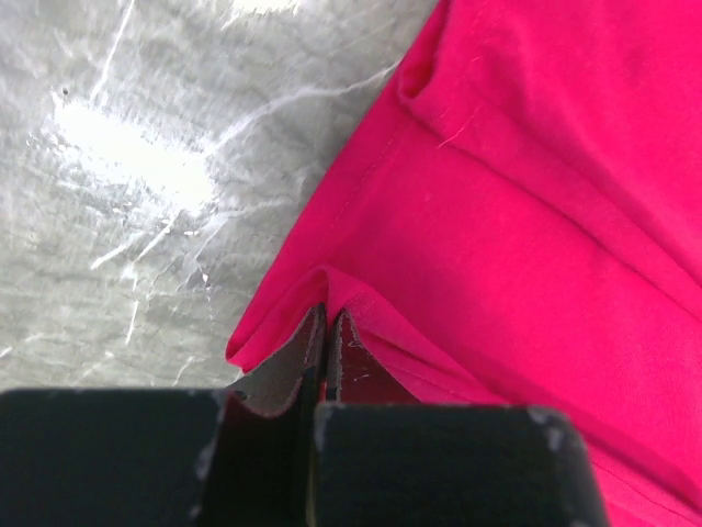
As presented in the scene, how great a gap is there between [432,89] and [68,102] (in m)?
0.112

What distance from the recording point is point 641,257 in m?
0.179

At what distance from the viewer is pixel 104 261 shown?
154 mm

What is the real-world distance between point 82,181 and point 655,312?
0.812 ft

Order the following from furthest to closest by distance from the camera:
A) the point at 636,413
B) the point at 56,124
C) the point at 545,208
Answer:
the point at 636,413 > the point at 545,208 > the point at 56,124

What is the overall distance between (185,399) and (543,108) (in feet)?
0.486

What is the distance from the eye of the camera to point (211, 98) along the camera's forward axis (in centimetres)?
13.6

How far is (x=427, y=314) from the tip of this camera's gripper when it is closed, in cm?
5.4

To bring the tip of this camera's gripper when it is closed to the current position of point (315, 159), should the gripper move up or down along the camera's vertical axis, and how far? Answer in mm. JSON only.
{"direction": "up", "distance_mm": 55}

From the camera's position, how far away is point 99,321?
0.537ft

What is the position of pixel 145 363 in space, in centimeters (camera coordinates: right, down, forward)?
(-8.4, 4.0, 17.5)

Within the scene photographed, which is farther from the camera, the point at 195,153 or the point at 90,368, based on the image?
the point at 90,368

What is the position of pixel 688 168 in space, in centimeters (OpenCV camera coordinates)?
(13.5, -3.9, 16.9)

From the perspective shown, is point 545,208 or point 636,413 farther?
point 636,413

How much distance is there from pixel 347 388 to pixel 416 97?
9.4 cm

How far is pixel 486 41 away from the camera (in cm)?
13.2

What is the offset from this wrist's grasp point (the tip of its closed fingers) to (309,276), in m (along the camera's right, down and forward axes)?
(-0.009, -0.014, 0.016)

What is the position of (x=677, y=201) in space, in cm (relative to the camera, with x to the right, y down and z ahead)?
(13.4, -2.7, 17.4)

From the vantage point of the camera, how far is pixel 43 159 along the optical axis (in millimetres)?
137

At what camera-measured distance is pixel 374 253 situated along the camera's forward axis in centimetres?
16.9

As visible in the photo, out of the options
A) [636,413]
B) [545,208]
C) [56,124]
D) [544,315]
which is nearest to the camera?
[56,124]

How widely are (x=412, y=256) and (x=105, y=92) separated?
4.70 inches

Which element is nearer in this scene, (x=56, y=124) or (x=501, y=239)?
(x=56, y=124)

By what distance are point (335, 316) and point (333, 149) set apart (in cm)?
5.8

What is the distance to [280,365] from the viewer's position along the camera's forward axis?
9.4cm

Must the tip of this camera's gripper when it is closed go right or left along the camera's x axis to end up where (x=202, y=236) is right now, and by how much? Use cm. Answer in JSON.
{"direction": "left", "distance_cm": 4.7}

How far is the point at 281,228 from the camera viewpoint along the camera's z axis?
0.158 m
